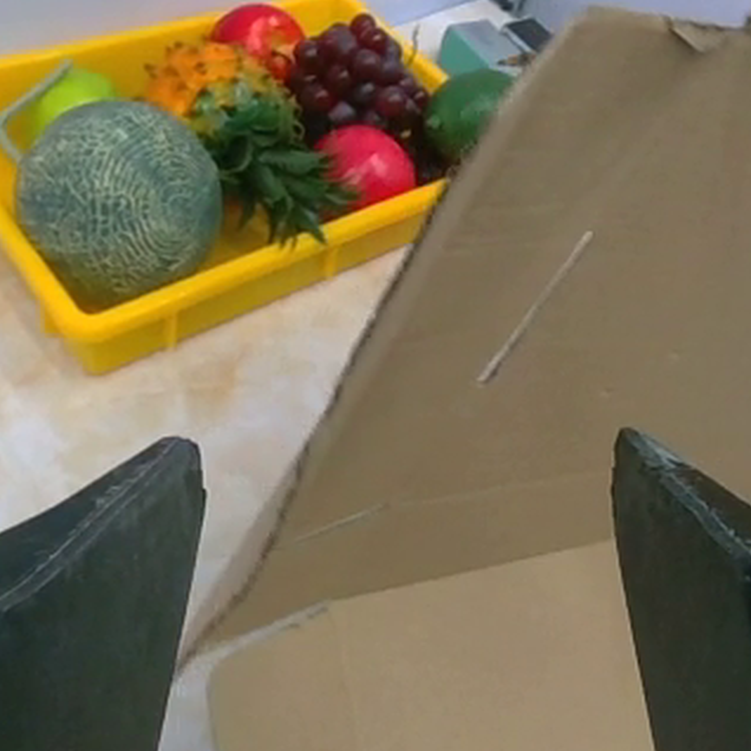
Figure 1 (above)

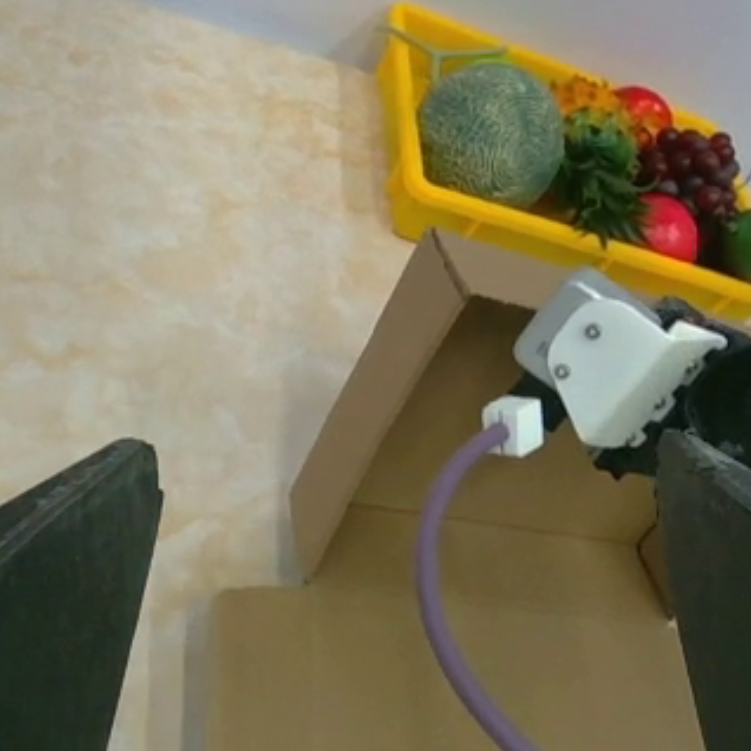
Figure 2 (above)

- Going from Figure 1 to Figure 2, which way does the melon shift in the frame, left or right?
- Right.
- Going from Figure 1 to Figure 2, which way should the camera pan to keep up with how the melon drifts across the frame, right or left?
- Right.
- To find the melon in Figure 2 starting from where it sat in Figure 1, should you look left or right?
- Right.
